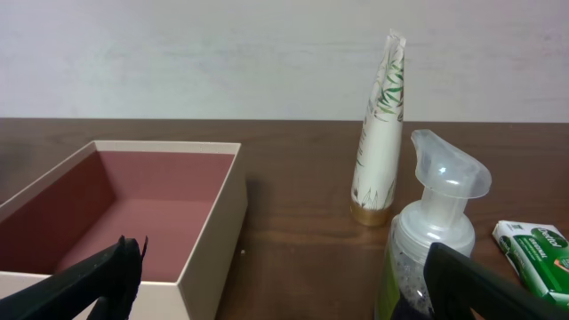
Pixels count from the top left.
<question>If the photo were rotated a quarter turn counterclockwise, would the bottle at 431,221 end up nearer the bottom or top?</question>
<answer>top</answer>
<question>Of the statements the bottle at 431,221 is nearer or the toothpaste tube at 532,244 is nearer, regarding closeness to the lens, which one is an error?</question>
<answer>the toothpaste tube is nearer</answer>
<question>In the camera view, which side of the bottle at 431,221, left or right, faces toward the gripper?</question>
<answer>left</answer>
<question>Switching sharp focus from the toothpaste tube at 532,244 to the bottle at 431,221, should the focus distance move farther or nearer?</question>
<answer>nearer</answer>
